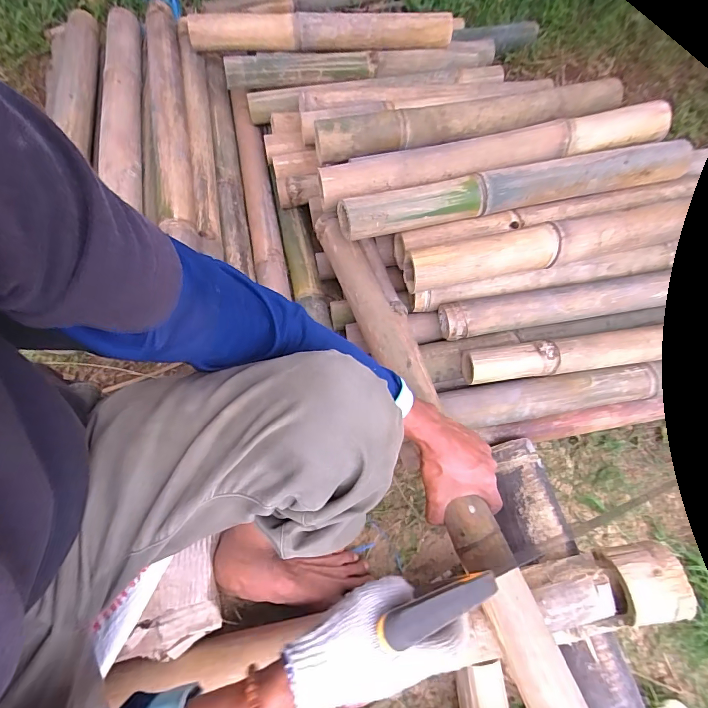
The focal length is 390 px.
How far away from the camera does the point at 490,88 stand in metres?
0.935

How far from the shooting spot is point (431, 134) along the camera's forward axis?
72.3cm

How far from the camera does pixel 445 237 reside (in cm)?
65.6

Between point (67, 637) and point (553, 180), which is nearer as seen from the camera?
point (67, 637)

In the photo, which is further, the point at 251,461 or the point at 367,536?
the point at 367,536

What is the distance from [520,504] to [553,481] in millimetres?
153

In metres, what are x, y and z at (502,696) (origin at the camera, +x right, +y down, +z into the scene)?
(0.197, 0.454, 0.513)

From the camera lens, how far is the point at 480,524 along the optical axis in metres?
0.472

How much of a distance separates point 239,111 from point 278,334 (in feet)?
2.775

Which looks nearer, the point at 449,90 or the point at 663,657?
the point at 663,657

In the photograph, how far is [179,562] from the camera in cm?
51.2

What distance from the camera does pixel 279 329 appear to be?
1.096 feet

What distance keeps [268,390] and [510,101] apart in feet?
2.431

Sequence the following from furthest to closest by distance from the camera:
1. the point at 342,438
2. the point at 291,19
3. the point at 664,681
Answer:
the point at 291,19, the point at 664,681, the point at 342,438

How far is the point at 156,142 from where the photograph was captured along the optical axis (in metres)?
0.749

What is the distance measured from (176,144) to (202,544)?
71.2cm

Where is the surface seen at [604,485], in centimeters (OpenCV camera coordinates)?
(44.4, 23.3, 69.4)

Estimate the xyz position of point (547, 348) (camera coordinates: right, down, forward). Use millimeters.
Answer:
(303, -8, 618)

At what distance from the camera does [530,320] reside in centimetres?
65.4

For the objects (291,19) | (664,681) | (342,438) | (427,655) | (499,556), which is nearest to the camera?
(342,438)

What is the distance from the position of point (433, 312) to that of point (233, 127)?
0.686 meters

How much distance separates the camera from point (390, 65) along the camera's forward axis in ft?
2.942

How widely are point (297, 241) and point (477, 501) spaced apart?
0.590 meters
